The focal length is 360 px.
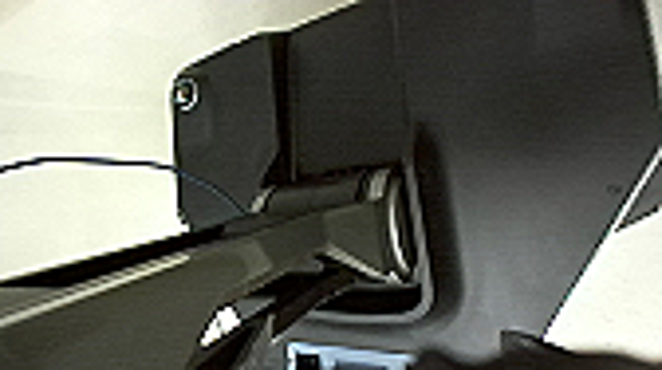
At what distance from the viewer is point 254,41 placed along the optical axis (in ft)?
1.766

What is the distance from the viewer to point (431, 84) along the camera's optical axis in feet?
1.320

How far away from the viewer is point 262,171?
522mm

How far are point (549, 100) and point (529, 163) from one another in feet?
0.218

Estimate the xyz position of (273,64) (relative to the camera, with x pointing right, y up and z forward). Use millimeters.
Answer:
(-84, 178, 527)

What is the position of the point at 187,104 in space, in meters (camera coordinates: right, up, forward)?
(-0.238, 0.135, 0.593)

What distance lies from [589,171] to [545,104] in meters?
0.078

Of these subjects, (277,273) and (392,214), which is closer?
(277,273)

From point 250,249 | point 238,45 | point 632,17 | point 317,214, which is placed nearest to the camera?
point 250,249

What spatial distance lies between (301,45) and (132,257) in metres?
0.436

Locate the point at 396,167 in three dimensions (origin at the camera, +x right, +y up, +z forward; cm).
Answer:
(7.0, 1.9, 37.8)

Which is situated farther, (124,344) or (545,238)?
(545,238)

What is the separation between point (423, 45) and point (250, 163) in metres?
0.290

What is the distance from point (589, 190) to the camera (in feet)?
1.126

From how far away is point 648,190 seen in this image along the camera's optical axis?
0.332m

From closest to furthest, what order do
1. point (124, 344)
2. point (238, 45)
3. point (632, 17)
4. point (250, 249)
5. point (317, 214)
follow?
1. point (124, 344)
2. point (250, 249)
3. point (317, 214)
4. point (632, 17)
5. point (238, 45)

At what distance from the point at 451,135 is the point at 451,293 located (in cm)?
17.1

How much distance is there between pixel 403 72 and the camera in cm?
41.5

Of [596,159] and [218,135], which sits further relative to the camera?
[218,135]

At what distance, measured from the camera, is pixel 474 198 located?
38.0cm

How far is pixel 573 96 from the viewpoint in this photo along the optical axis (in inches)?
13.84

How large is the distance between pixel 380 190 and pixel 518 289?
175 mm

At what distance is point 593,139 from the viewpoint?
343 mm
